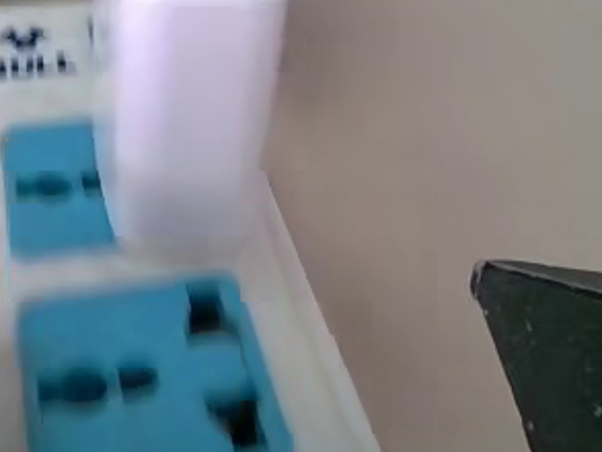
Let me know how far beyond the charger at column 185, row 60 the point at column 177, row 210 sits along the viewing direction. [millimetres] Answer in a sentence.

My estimate is 21 mm.

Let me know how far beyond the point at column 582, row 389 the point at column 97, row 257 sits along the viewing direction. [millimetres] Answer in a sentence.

My estimate is 47 mm.

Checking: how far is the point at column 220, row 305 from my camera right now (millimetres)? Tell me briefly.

Estimated at 133 mm.

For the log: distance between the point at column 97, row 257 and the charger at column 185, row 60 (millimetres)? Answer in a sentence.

The distance is about 41 mm.

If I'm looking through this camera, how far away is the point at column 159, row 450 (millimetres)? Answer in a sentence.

It's about 113 mm away.

